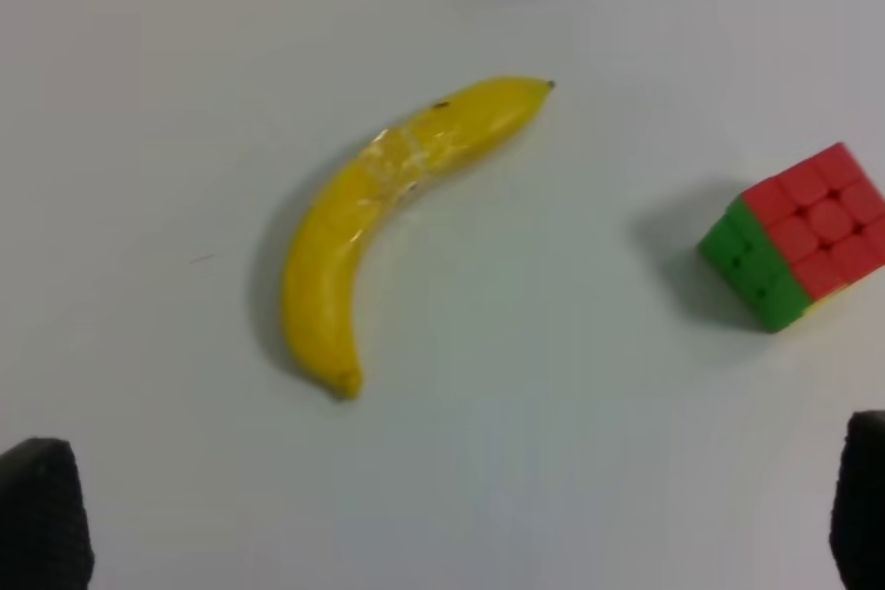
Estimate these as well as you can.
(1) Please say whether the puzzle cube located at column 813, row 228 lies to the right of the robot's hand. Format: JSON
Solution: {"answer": true}
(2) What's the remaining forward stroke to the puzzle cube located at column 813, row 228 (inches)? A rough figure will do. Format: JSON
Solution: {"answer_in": 10}
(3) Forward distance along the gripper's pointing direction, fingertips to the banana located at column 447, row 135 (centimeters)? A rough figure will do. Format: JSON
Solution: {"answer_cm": 31}
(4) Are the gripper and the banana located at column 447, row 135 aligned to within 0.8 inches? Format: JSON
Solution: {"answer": false}
